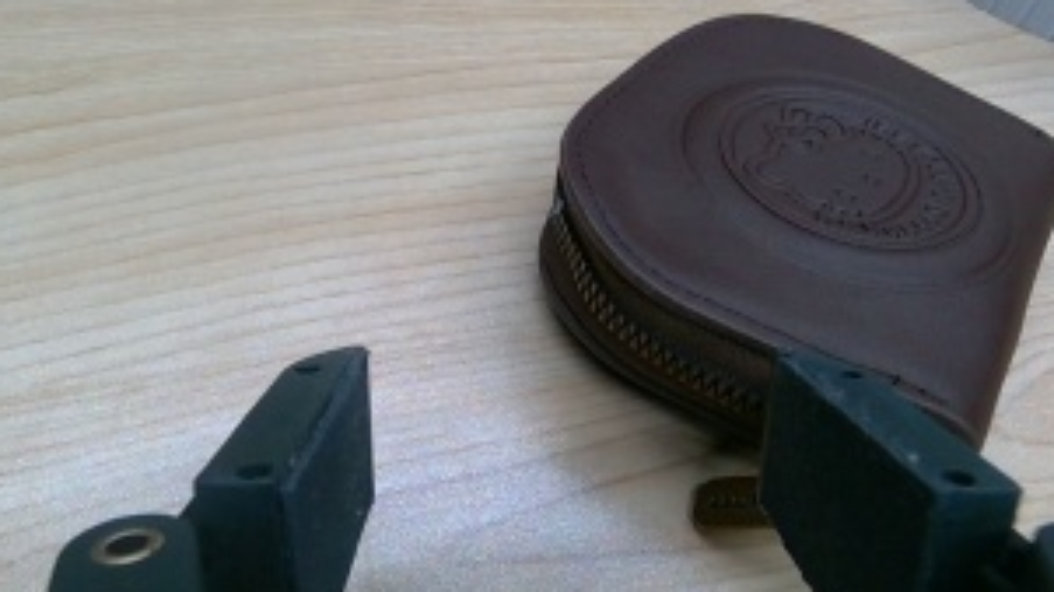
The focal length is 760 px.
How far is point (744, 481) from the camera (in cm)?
13.0
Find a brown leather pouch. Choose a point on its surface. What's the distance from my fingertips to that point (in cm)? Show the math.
Where the fingertips would meet: at (562, 411), depth ≈ 11.4 cm
Brown leather pouch: at (810, 201), depth ≈ 13.6 cm
Ahead = object depth - fingertip depth = 13.6 - 11.4 = 2.2 cm
Right of the fingertips ≈ 4.6 cm
Down from the fingertips ≈ -3.6 cm
Distance = √(ahead² + right² + down²) = √(2.2² + 4.6² + (-3.6)²) = 6.2 cm
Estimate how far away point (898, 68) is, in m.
0.17
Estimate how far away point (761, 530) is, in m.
0.13
